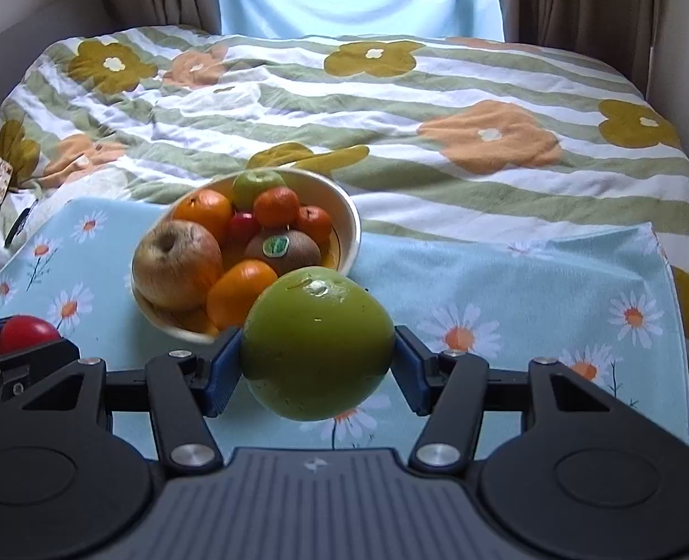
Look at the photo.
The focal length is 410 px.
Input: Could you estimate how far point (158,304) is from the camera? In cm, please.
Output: ~29.8 centimetres
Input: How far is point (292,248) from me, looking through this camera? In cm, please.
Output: ~31.6 centimetres
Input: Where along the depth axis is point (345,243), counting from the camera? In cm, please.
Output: ~34.1 centimetres
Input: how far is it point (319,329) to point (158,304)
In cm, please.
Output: ~22.5 centimetres
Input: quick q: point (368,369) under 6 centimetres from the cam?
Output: no
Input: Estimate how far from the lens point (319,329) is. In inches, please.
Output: ~4.6 inches
